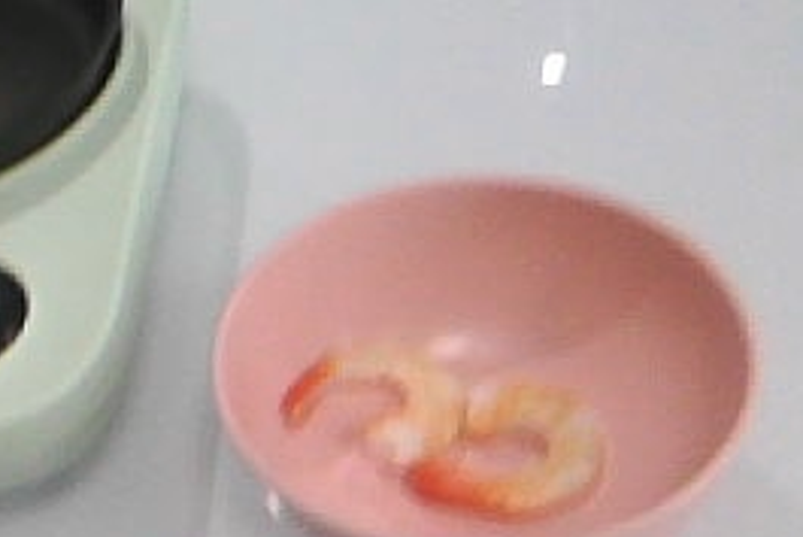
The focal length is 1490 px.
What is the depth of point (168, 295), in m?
0.482
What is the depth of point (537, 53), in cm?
54.5
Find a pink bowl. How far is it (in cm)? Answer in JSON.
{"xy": [519, 277], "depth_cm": 41.5}
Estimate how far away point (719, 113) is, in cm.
50.5
